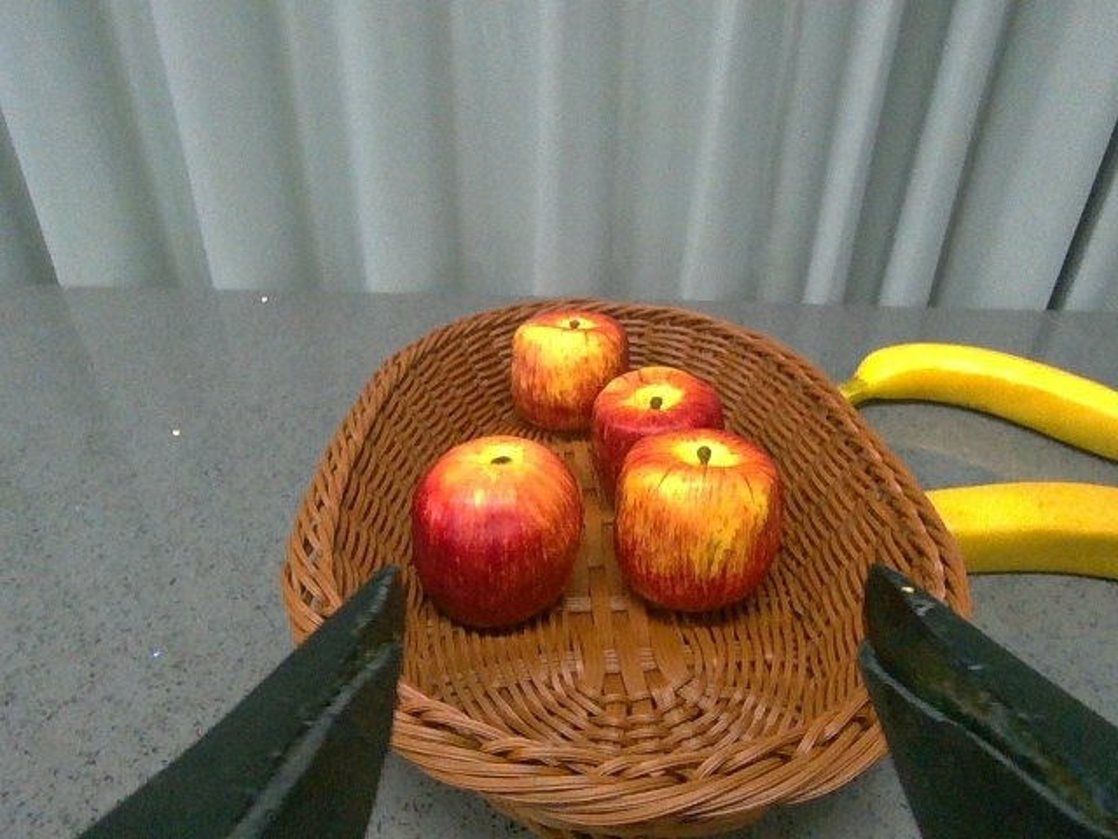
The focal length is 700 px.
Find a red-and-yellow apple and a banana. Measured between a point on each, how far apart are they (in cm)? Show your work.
Red-and-yellow apple: pixel (498, 502), depth: about 25.7 cm
Banana: pixel (1057, 528), depth: about 32.3 cm
Difference across the image: about 25.6 cm
Depth difference = 32.3 - 25.7 = 6.6 cm
Total distance = sqrt(difference across the image^2 + depth difference^2) = sqrt(25.6^2 + 6.6^2) = 26.4 cm
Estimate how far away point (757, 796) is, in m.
0.163
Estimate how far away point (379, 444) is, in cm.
32.8
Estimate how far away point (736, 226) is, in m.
0.661
